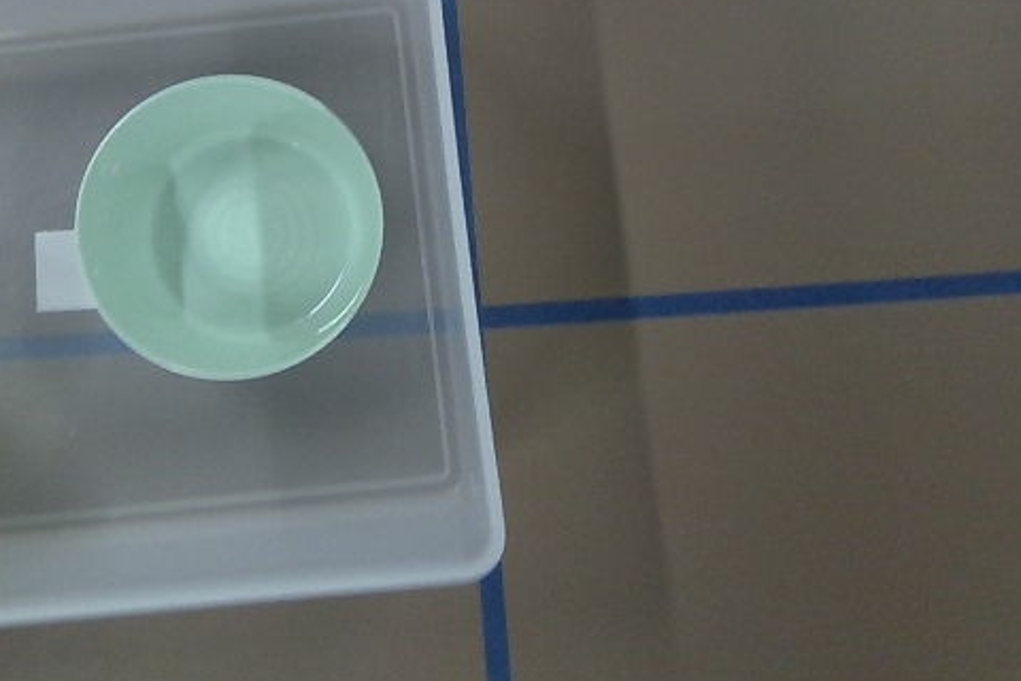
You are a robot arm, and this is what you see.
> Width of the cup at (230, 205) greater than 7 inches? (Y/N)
N
